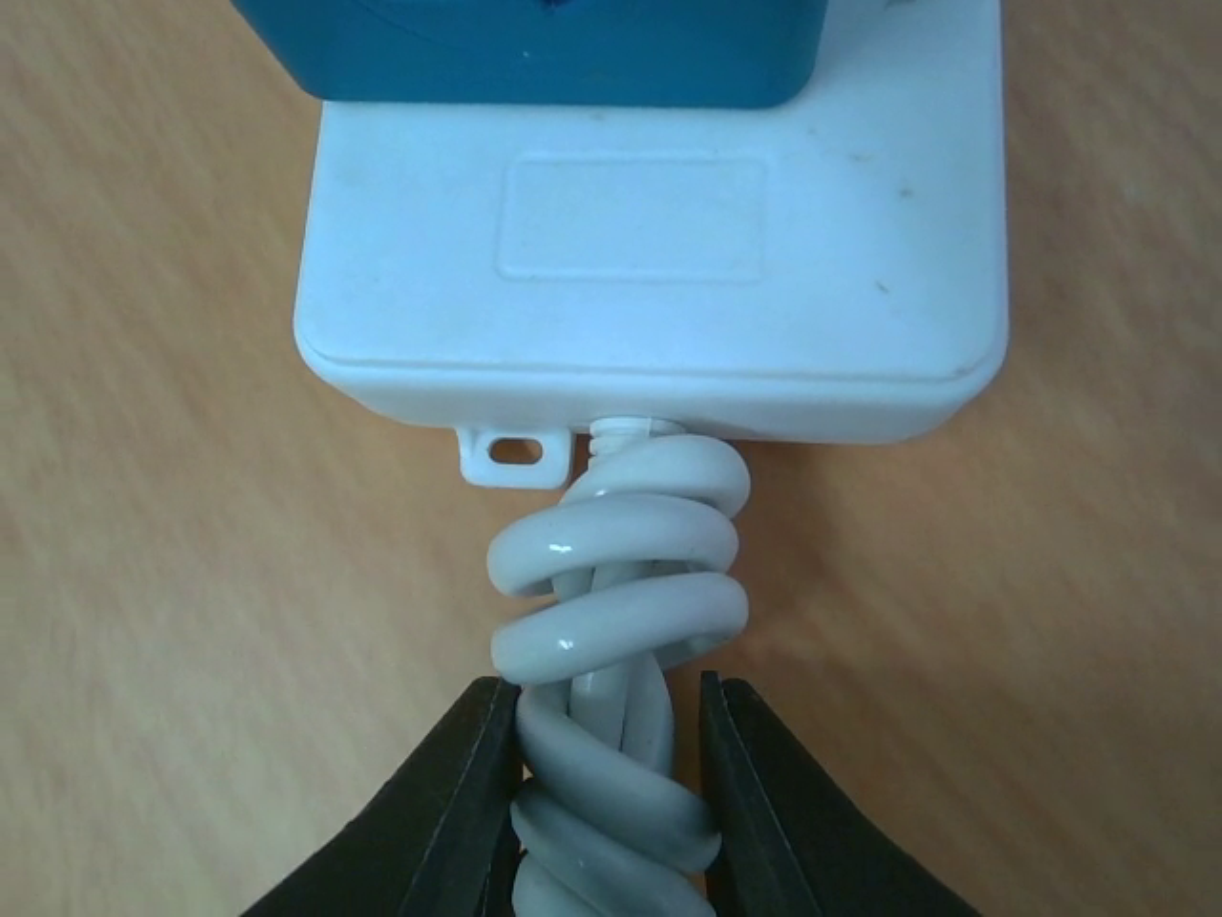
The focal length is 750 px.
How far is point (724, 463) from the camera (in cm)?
8.8
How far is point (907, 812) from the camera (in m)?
0.097
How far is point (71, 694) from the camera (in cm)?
11.4
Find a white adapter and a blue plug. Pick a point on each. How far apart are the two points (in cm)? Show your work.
White adapter: pixel (783, 272), depth ≈ 8.1 cm
Blue plug: pixel (510, 52), depth ≈ 7.6 cm
Offset across the image ≈ 3.6 cm
Depth offset = 8.1 − 7.6 = 0.5 cm
Total distance = √(offset across the image² + depth offset²) = √(3.6² + 0.5²) = 3.6 cm
